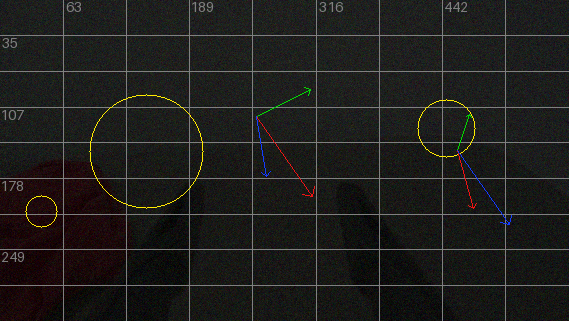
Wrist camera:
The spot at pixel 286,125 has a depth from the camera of 68.5 cm.
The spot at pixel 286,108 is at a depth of 66.9 cm.
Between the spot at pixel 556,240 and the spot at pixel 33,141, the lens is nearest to the spot at pixel 556,240.
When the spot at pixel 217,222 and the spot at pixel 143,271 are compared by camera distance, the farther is the spot at pixel 217,222.
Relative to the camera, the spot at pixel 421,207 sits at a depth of 33.8 cm.
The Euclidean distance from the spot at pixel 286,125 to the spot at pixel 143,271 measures 61.9 cm.
